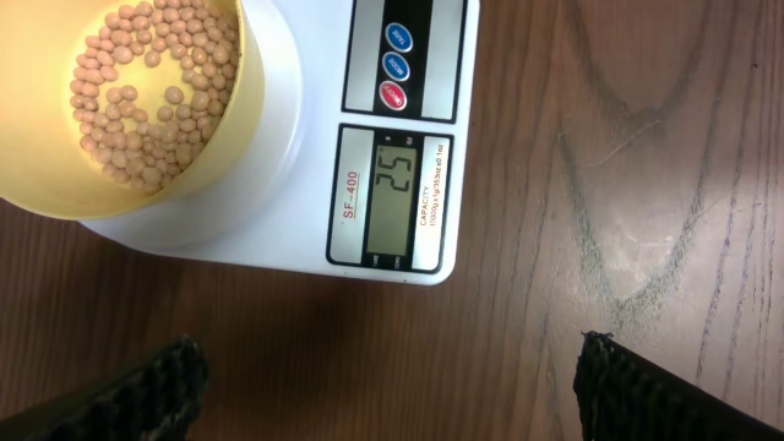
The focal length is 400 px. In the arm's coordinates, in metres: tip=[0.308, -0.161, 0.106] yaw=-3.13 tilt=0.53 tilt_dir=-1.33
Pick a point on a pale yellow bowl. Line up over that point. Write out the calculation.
Pale yellow bowl: at (53, 183)
Going straight down, the gripper lands at: (420, 299)
Error right in the picture ≈ -0.141 m
Error up in the picture ≈ 0.051 m
Picture right, in the arm's axes = (cos(yaw), sin(yaw)) = (cos(-3.13), sin(-3.13)) = (-1.000, -0.012)
Picture up, in the arm's axes = (-sin(yaw), cos(yaw)) = (0.012, -1.000)
Move = error right × picture right + error up × picture up = -0.141 × (-1.000, -0.012) + 0.051 × (0.012, -1.000) = (0.142, -0.049) m
Goal = tip + move = (0.308, -0.161) + (0.142, -0.049) = (0.450, -0.210) m
Distance to move = √(0.142² + (-0.049)²) = 0.150 m
Lined up before the move (within 0.02 m)? 0.150 ≥ 0.02, so no
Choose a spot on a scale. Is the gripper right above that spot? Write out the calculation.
Scale: at (333, 203)
Going straight down, the gripper lands at: (420, 299)
Error right in the picture ≈ -0.040 m
Error up in the picture ≈ 0.047 m
Picture right, in the arm's axes = (cos(yaw), sin(yaw)) = (cos(-3.13), sin(-3.13)) = (-1.000, -0.012)
Picture up, in the arm's axes = (-sin(yaw), cos(yaw)) = (0.012, -1.000)
Move = error right × picture right + error up × picture up = -0.040 × (-1.000, -0.012) + 0.047 × (0.012, -1.000) = (0.041, -0.047) m
Goal = tip + move = (0.308, -0.161) + (0.041, -0.047) = (0.349, -0.208) m
Distance to move = √(0.041² + (-0.047)²) = 0.062 m
Lined up (within 0.02 m)? 0.062 ≥ 0.02, so no
